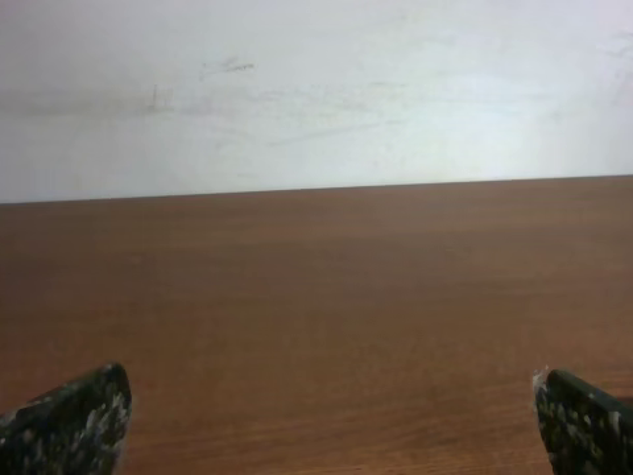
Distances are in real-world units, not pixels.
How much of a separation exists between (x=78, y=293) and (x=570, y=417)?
17.41 inches

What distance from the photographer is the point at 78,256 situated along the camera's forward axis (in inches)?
19.06

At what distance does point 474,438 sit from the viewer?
10.66 inches

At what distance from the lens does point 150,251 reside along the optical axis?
1.613 feet

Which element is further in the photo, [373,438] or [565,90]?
[565,90]

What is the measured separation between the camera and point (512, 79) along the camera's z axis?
0.577 m

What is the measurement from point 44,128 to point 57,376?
37.8 centimetres

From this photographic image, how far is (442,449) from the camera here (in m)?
0.266

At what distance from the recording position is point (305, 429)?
0.283 metres

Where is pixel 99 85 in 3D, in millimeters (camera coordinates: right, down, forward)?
(-271, -191, 552)

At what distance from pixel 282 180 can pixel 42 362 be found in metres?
0.374

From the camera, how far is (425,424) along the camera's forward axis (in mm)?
281

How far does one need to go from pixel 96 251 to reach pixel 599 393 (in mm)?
514

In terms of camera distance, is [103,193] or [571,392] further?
[103,193]

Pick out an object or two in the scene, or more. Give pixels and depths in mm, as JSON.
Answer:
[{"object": "white wall", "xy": [343, 93], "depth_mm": 574}]

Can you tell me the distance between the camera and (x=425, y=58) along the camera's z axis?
0.558 m

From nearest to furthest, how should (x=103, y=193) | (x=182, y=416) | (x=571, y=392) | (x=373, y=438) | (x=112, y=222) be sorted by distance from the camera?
(x=571, y=392) → (x=373, y=438) → (x=182, y=416) → (x=112, y=222) → (x=103, y=193)

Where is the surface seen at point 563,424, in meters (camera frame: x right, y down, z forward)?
(0.051, 0.039, 0.085)
